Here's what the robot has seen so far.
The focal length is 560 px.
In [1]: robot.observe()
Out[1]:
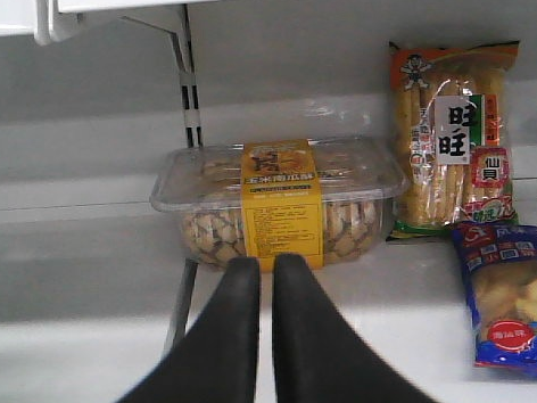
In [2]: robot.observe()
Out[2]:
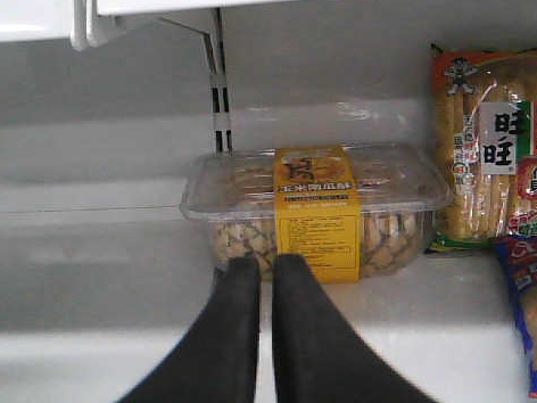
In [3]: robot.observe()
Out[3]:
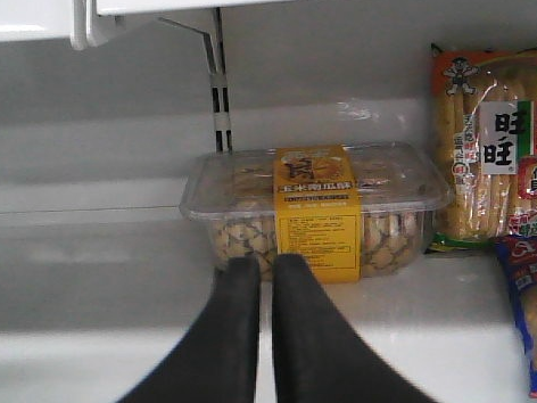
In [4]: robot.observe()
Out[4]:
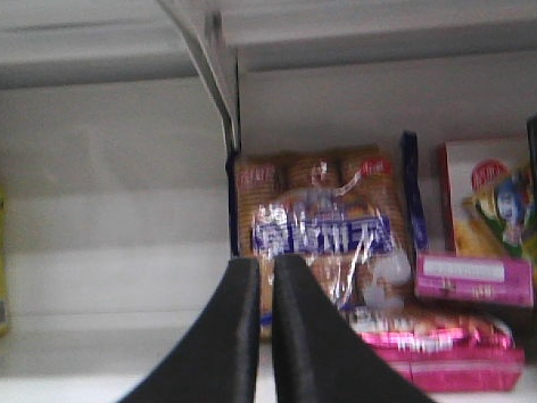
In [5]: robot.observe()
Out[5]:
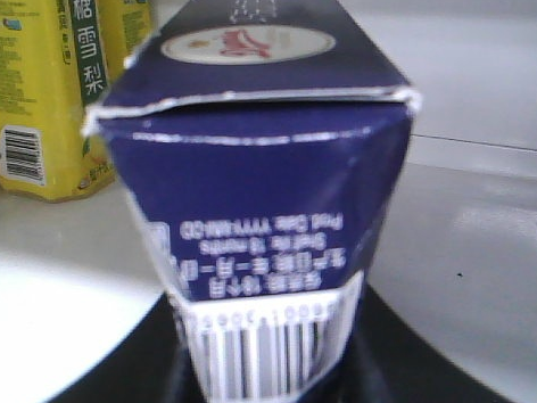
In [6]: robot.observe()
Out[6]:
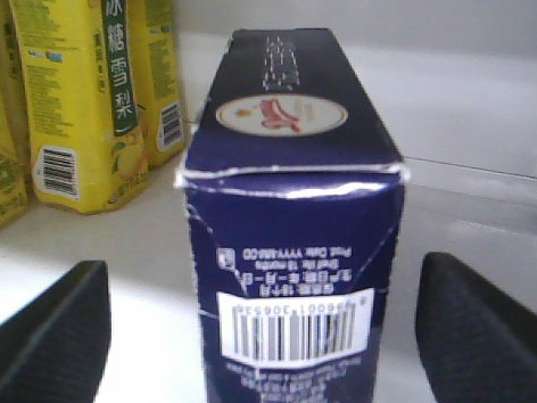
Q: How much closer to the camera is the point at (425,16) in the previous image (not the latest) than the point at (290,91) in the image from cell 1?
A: 304 mm.
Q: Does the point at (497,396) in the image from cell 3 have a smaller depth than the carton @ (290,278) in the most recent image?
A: No.
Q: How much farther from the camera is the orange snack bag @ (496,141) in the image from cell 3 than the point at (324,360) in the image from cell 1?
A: 461 mm.
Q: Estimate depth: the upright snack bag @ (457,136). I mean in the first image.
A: 568 mm.
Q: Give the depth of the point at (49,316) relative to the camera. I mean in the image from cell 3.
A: 521 mm.
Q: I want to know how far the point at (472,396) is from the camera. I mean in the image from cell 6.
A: 90 mm.
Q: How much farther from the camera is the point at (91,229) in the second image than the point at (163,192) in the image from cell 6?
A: 299 mm.
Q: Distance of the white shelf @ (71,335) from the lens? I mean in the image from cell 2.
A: 494 mm.
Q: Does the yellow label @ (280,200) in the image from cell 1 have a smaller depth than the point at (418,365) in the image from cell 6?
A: No.
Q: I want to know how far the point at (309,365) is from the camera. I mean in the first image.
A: 79 mm.
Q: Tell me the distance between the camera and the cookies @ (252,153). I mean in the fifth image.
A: 68 mm.
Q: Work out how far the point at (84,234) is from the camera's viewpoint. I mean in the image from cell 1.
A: 659 mm.
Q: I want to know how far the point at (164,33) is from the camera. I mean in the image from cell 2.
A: 576 mm.
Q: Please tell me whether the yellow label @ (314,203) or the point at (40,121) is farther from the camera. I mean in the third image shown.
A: The point at (40,121).
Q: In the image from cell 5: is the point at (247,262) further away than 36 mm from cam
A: Yes.
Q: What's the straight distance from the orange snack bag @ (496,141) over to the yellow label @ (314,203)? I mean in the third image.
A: 199 mm.
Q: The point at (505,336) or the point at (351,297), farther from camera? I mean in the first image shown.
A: The point at (351,297).
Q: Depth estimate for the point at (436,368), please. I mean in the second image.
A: 423 mm.
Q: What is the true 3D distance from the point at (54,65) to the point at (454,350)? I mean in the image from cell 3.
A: 479 mm.
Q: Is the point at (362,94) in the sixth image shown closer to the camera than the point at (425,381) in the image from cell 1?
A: Yes.
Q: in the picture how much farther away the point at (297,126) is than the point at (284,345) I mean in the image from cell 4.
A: 535 mm.
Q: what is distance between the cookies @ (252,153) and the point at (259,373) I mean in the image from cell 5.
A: 34 mm.
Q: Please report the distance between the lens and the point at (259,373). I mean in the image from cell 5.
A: 83 mm.
